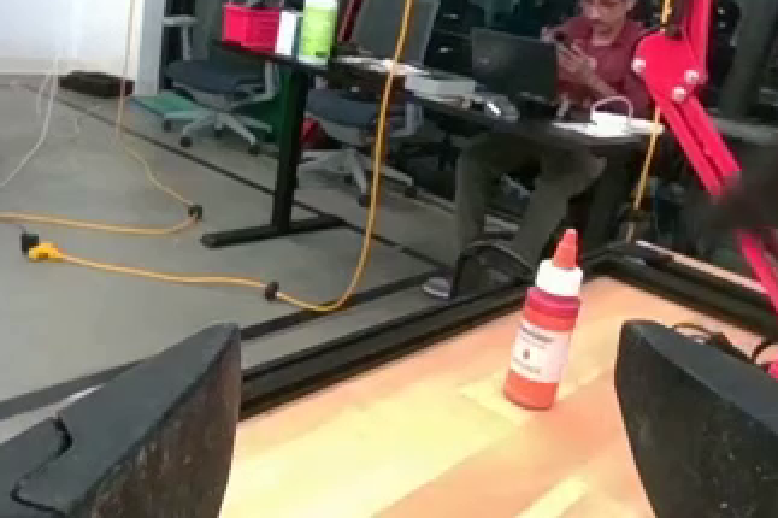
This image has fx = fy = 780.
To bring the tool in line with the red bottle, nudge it right.
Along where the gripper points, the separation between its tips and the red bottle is 351 millimetres.
